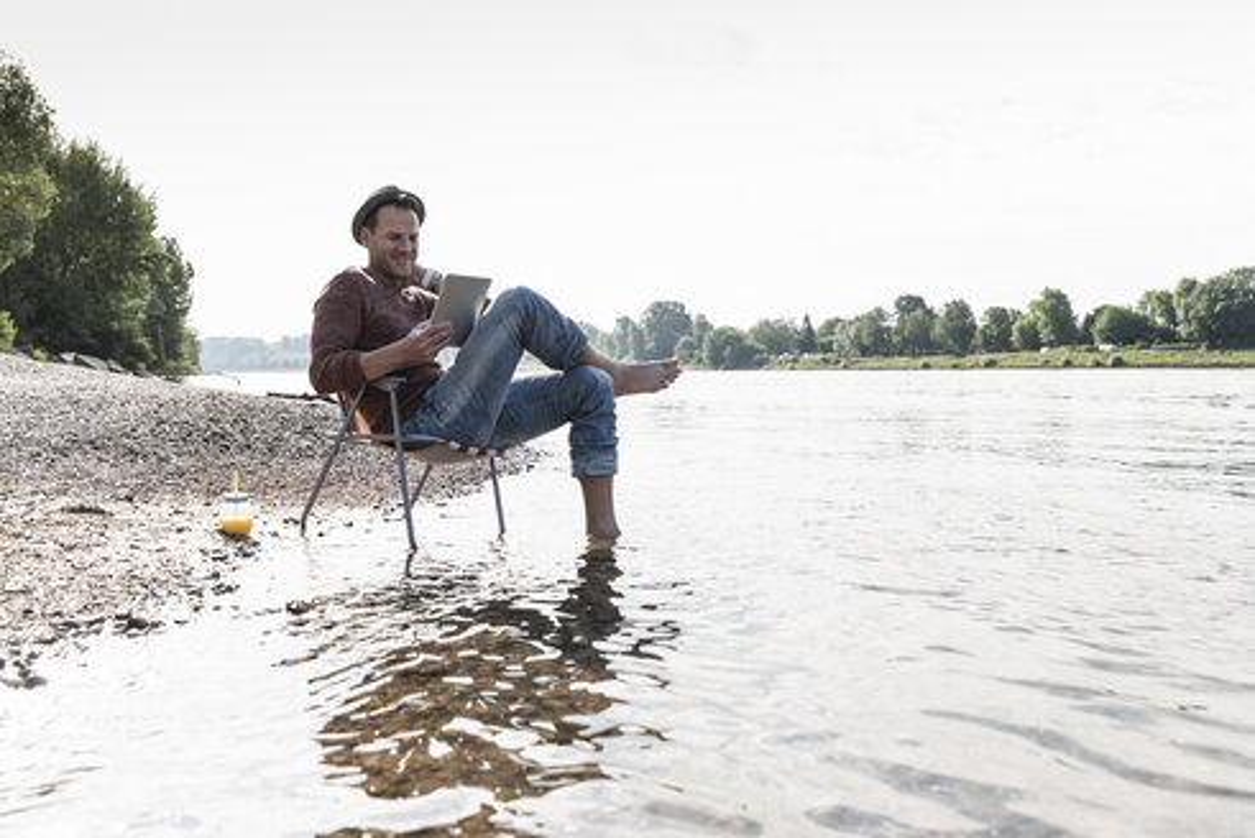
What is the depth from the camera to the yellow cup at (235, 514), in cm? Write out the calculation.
Edges: (236, 491), (235, 537)
Real span across the line of sight ≈ 31.5 cm
Span in the image = √((236 - 235)² + (537 - 491)²) = 46 px
Focal length ≈ 910 px
Distance = focal length · real span / span in the image = 910 · 31.5 / 46 = 623.2 cm
